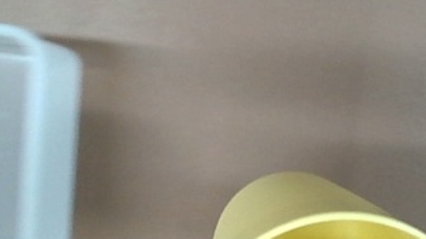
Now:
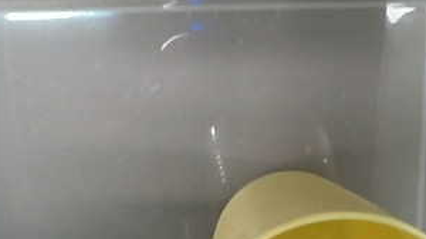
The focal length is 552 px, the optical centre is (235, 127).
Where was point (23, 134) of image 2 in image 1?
out of view
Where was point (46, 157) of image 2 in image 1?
out of view
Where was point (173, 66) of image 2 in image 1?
out of view
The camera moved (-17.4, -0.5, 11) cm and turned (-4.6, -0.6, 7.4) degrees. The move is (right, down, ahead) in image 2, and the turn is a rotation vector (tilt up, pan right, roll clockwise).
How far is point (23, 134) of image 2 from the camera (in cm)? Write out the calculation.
Match in image 1: out of view, so can't triangulate
Depth: about 21.3 cm
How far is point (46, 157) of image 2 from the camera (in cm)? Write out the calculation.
Match in image 1: out of view, so can't triangulate
Depth: about 21.5 cm
